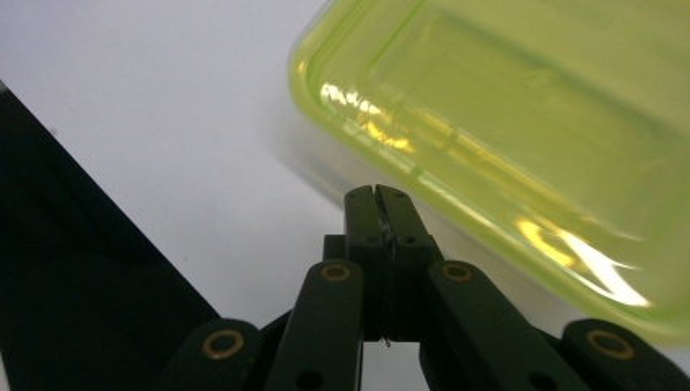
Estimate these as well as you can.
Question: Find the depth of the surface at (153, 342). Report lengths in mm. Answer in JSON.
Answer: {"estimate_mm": 165}

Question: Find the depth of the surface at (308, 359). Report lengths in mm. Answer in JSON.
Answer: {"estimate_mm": 51}

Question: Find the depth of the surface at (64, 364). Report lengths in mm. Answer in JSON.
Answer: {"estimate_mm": 169}

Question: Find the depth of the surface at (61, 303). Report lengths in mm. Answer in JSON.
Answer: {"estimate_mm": 175}

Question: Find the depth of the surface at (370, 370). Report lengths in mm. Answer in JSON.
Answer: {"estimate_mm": 150}

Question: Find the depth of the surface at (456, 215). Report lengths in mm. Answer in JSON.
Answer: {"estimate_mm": 156}

